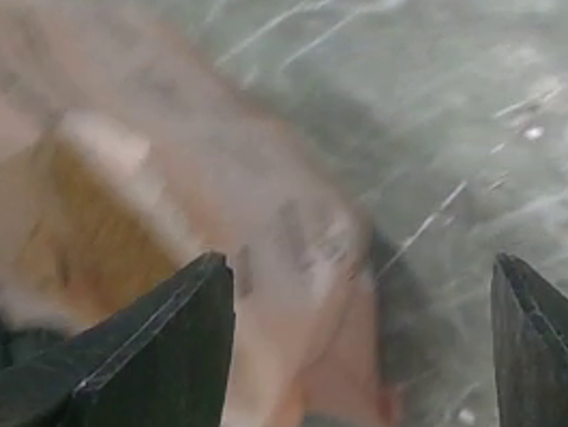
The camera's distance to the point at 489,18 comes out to 44.1 cm.
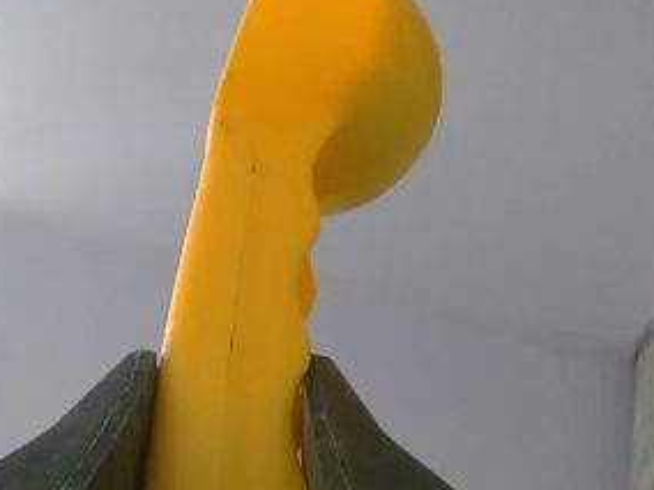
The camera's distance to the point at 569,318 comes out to 104.4 cm.
